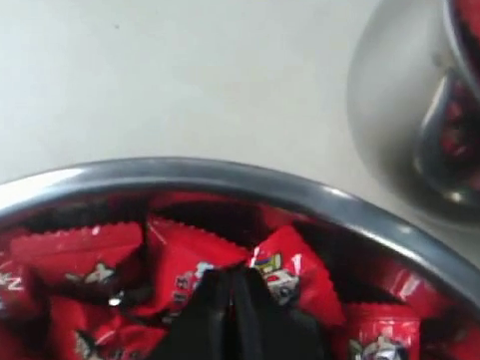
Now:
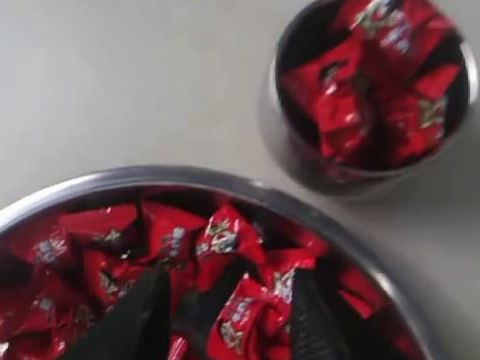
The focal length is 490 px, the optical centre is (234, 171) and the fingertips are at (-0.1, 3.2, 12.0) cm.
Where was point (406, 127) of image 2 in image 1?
out of view
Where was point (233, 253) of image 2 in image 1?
[292, 307]
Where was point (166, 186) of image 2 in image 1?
[190, 194]
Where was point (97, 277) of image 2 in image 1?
[70, 340]
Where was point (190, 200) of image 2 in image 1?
[224, 220]
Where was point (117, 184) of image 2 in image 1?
[111, 184]
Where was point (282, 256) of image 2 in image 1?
[368, 316]
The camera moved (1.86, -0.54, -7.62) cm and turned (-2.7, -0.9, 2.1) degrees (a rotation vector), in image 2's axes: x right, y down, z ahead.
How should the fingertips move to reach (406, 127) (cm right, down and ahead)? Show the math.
In image 1: out of view, so can't triangulate
Estimated depth ≈ 16.2 cm
Right of the camera = (x - centre x) × depth / focal length = (406 - 234) × 16.2 / 490 = 5.7 cm
Down from the camera = (y - centre y) × depth / focal length = (127 - 171) × 16.2 / 490 = -1.5 cm
From the fingertips = (right, down, depth) - fingertips = (5.7, -1.5, 16.2) - (-0.1, 3.2, 12.0) = (5.8, -4.7, 4.2) cm
Is that point where the fingertips would close? no
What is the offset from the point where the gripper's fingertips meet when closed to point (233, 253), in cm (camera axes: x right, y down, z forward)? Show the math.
In image 1: (292, 307)
Lens distortion: small
Without the rotation = (292, 307) rotated by (2.7, 0.9, -2.1) degrees = (304, 280)
Shift in x = 304 - 233 = 71 px
Pixels from centre = 304 - 234 = 70 px
Depth = (focal length × move right - pixels from centre × move ahead) / shift = (490 × 1.86 - 70 × (-7.62)) / 71 = (911.4 - (-533.4)) / 71 = 1444.8 / 71 = 20.3 cm
Right of the camera = (x - centre x) × depth / focal length = (233 - 234) × 20.3 / 490 = 0.0 cm
Down from the camera = (y - centre y) × depth / focal length = (253 - 171) × 20.3 / 490 = 3.4 cm
From the fingertips = (right, down, depth) - fingertips = (0.0, 3.4, 20.3) - (-0.1, 3.2, 12.0) = (0.1, 0.2, 8.3) cm
Is that point where the fingertips would close? no
